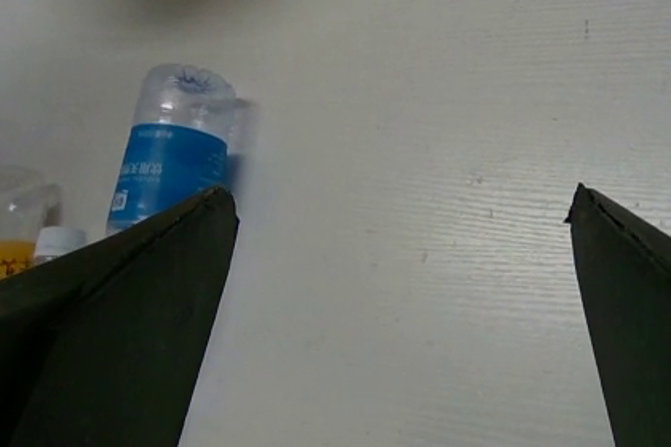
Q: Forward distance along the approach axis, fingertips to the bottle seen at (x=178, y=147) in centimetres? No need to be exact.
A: 16
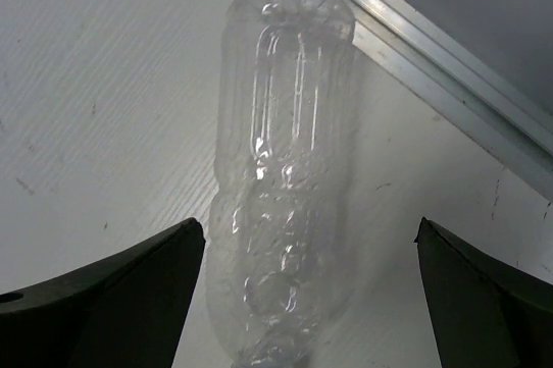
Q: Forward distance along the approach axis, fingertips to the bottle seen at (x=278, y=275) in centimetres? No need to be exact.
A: 2
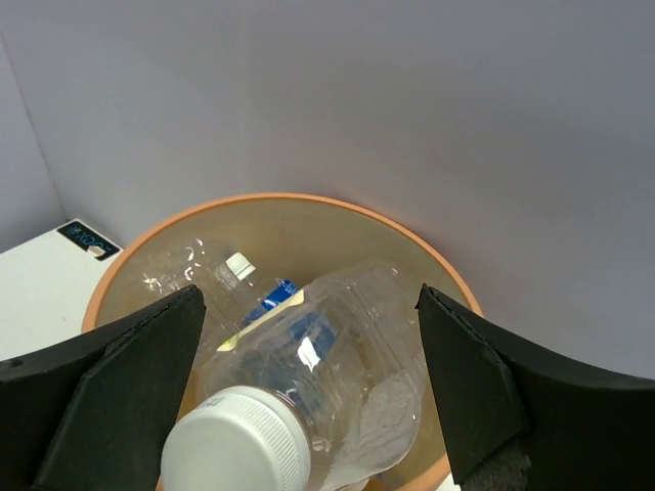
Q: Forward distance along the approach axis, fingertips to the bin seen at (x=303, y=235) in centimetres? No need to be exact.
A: 15
